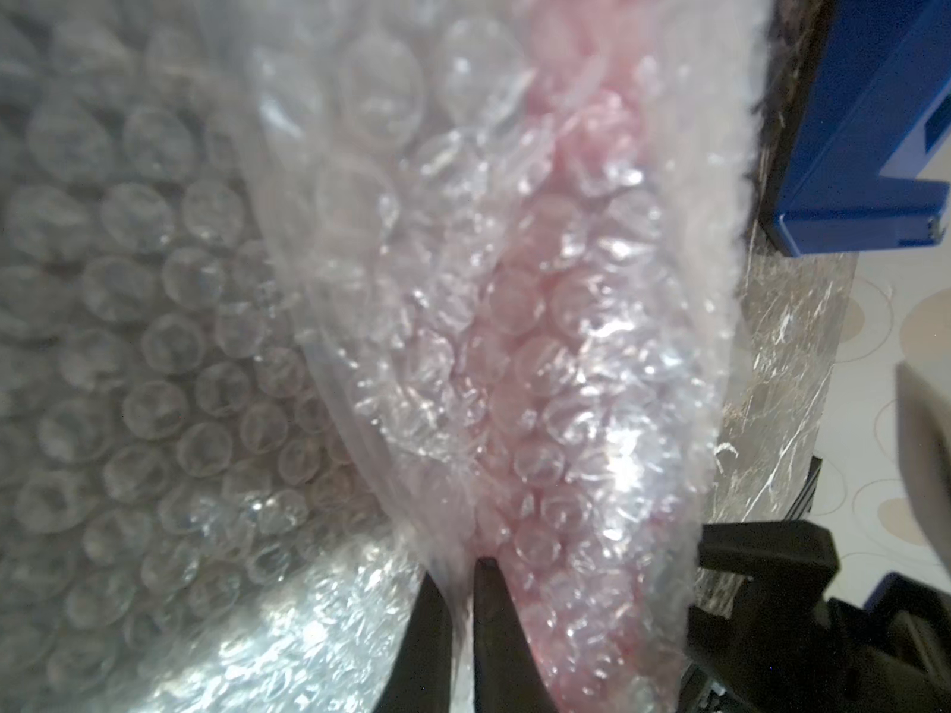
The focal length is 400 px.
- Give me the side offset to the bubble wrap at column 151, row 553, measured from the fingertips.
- About 5.9 centimetres to the left.
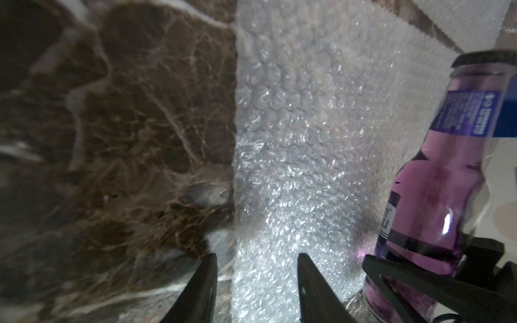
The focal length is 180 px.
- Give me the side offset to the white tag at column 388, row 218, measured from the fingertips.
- About 11.5 centimetres to the right.
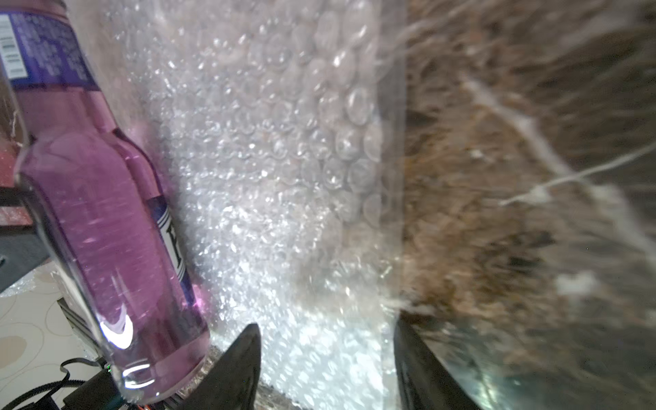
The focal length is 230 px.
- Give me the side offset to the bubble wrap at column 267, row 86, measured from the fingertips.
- About 2.4 centimetres to the left.
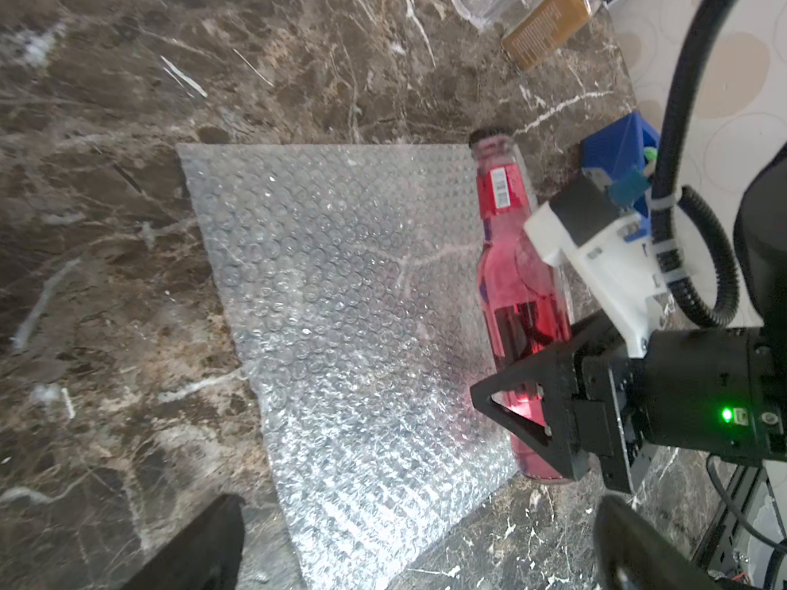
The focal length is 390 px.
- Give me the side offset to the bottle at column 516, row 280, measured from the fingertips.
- About 5.9 centimetres to the right.
